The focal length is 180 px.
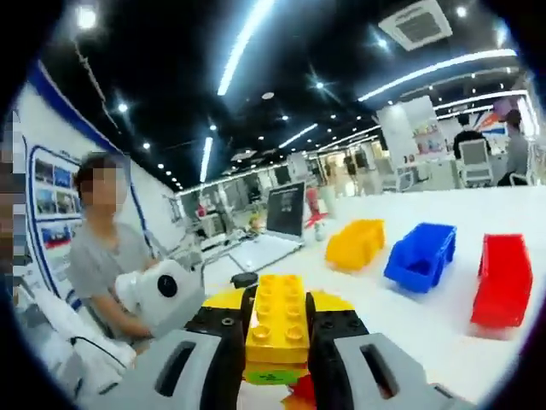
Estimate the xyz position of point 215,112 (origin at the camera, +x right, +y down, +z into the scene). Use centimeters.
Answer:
(-116.6, -179.9, 295.7)

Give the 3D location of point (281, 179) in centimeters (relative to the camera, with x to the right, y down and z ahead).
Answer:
(16.0, -79.3, 527.9)

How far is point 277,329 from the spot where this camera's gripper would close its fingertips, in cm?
5.4

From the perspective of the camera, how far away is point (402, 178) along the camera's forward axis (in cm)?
227.0

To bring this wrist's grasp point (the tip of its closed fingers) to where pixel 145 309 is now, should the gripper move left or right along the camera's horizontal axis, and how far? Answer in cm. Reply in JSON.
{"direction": "left", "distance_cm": 12.9}

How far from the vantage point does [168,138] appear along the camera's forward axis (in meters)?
3.16

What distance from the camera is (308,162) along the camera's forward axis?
496.1 centimetres

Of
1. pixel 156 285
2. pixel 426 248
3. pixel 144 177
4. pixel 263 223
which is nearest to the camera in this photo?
pixel 156 285

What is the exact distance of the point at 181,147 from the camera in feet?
12.50

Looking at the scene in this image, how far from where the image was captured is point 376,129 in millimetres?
4358

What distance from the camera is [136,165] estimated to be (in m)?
3.34

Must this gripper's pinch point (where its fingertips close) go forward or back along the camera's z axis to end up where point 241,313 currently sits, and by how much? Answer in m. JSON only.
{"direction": "back", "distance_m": 0.051}

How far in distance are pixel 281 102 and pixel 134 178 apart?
3582 mm

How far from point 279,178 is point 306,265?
4.87 meters

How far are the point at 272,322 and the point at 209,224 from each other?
18.140 feet

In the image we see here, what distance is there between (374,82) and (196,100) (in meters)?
3.48

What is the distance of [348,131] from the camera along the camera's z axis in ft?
14.98

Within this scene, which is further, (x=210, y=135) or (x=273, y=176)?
(x=273, y=176)

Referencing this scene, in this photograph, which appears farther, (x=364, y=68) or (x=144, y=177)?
(x=144, y=177)

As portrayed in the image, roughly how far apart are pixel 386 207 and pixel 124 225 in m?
1.24

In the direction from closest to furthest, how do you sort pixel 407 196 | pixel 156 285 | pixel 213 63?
pixel 156 285 < pixel 407 196 < pixel 213 63

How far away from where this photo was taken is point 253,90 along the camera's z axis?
2.60 meters

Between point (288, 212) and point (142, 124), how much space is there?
316.4cm

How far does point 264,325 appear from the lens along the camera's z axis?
0.08 meters

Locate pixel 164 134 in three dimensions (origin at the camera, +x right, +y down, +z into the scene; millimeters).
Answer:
(-2287, -1469, 2933)

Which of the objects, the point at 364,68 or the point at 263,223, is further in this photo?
the point at 364,68

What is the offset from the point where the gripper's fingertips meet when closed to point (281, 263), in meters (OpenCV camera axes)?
(0.007, 0.140, 0.471)
